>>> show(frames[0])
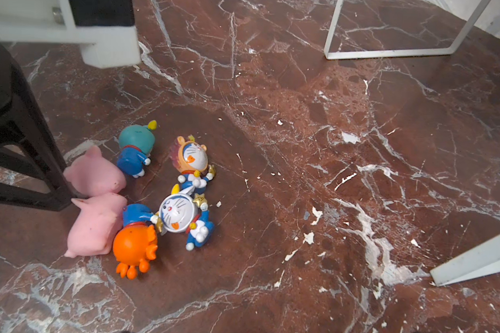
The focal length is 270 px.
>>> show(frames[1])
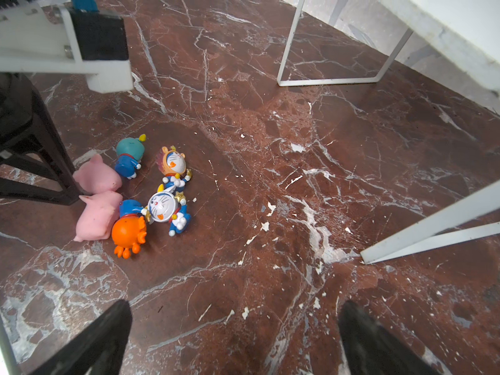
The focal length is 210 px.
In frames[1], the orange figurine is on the left.
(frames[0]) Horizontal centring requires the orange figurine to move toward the right.
